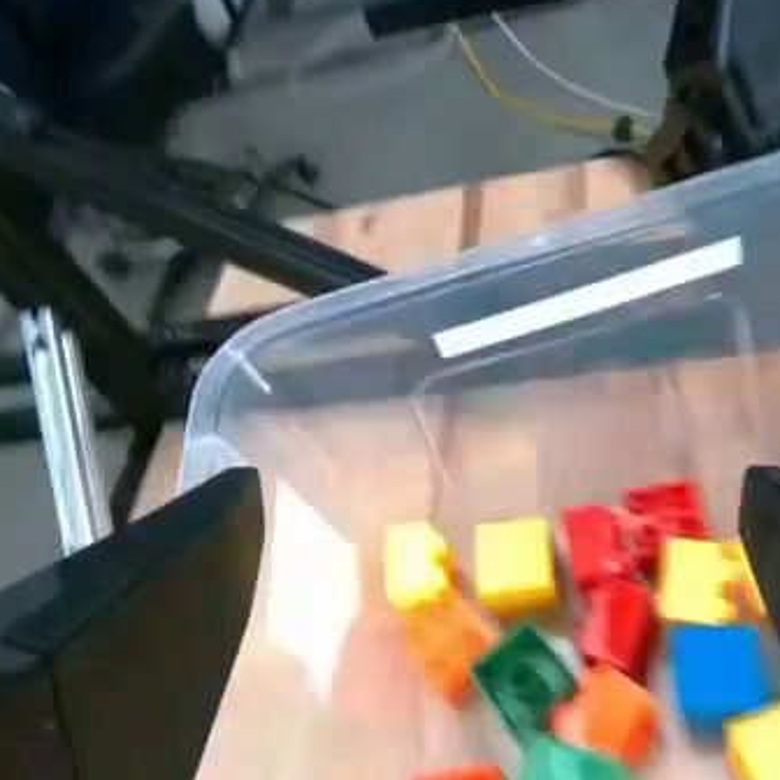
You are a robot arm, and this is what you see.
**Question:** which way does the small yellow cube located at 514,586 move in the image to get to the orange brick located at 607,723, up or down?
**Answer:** Down

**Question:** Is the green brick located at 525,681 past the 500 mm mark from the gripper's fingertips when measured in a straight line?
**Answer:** No

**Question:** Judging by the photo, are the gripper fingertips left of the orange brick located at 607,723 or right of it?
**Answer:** Left

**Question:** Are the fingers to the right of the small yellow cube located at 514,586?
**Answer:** No

